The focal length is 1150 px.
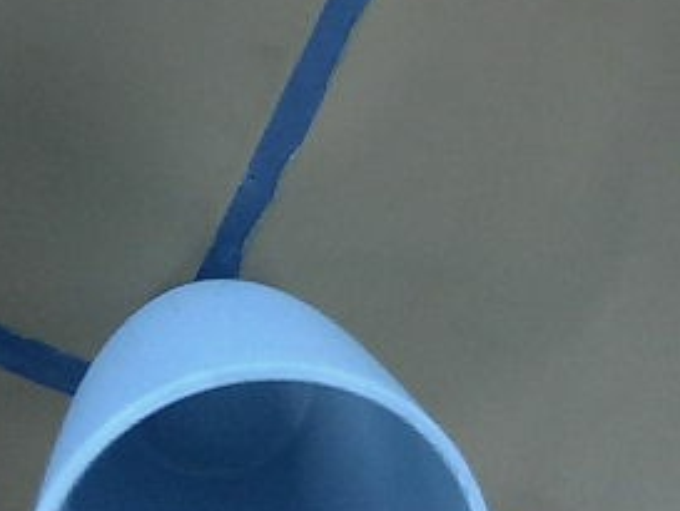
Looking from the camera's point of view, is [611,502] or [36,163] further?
[611,502]

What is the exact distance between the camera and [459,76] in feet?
0.944

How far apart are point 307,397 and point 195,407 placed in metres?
0.028

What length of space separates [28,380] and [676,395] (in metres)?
0.170

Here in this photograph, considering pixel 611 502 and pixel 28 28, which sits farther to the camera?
pixel 611 502

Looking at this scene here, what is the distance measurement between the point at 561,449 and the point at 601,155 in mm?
80

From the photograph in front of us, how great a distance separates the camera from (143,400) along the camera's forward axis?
18.6 cm

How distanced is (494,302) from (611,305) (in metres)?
0.032

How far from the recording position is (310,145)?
285 mm

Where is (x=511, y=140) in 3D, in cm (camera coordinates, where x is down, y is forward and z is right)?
(-2.9, 29.4, 4.4)

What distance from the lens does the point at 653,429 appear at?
1.047 feet

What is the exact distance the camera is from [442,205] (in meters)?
0.295

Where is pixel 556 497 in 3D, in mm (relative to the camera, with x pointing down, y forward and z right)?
(65, 319, 58)

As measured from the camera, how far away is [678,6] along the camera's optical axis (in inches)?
11.56

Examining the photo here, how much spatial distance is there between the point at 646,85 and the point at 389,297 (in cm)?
8.6

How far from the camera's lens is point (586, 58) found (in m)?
0.293

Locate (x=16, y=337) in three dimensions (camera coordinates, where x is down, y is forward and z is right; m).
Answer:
(0.020, 0.283, -0.079)

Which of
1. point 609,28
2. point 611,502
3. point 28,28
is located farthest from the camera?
point 611,502

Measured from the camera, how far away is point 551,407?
31.2 cm

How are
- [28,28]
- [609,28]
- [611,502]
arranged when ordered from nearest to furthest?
[28,28], [609,28], [611,502]

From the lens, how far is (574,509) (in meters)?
0.320

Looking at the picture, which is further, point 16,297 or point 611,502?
point 611,502

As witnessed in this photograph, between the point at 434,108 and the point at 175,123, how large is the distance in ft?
0.212
